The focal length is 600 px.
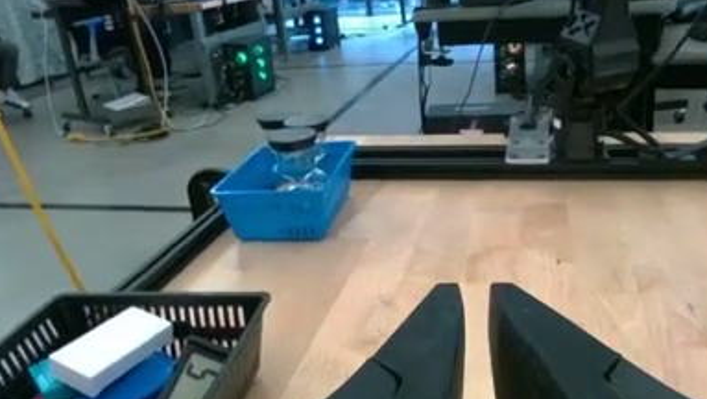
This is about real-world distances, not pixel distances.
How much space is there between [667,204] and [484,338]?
286 mm

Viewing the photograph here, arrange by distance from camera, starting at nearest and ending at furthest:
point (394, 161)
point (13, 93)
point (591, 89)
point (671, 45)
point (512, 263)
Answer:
point (512, 263), point (591, 89), point (394, 161), point (671, 45), point (13, 93)

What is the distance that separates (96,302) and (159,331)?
0.207 ft

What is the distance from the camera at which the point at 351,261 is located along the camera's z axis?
0.537m

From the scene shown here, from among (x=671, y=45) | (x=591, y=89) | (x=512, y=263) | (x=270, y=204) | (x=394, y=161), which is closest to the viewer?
(x=512, y=263)

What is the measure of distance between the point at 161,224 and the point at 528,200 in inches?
91.00

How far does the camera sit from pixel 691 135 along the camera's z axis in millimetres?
688

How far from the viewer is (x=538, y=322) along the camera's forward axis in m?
0.084

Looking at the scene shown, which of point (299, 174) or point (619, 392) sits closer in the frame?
point (619, 392)

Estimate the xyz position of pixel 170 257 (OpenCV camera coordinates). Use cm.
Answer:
(-16.1, 5.2, 55.1)

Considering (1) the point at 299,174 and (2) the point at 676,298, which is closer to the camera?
(2) the point at 676,298

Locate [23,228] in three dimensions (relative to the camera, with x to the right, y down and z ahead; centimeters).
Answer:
(-147.0, 12.8, 282.8)

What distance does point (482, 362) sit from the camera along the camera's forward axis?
15.23 inches

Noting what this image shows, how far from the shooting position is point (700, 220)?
525 millimetres

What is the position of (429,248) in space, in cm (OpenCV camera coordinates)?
(7.0, 4.4, 54.2)

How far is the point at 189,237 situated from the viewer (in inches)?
22.89

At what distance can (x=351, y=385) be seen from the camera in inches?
2.69

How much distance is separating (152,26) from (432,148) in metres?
3.915

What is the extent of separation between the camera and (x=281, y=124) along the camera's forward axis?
0.608 metres

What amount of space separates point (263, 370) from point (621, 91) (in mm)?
480

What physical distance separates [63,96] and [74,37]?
68.4cm

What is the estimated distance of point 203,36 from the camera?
4.270 metres

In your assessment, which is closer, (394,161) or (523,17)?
(394,161)
